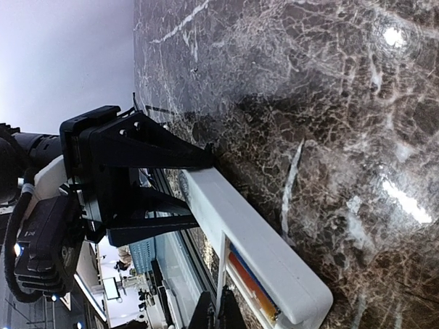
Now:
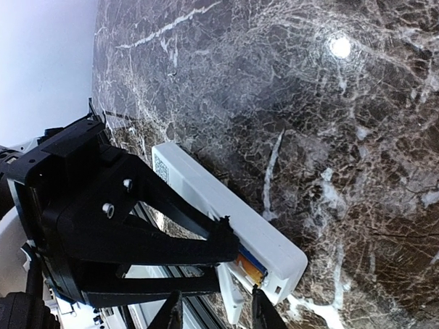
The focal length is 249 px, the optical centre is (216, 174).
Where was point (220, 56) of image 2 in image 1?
[235, 48]
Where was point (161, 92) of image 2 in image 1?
[186, 89]
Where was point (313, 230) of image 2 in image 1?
[332, 269]
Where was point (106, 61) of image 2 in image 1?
[143, 56]
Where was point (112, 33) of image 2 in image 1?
[146, 28]
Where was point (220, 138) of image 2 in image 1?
[238, 144]
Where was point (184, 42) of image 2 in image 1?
[202, 34]
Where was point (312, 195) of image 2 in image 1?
[334, 227]
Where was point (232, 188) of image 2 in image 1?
[251, 202]
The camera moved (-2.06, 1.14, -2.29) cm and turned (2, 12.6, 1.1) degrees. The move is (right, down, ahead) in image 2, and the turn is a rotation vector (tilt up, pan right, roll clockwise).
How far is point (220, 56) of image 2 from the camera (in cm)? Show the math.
Same point in image 1: (235, 48)
Lens distortion: too large to triangulate
Depth ≈ 14.4 cm
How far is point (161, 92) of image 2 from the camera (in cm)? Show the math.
Same point in image 1: (186, 89)
Lens distortion: too large to triangulate
Depth ≈ 22.3 cm
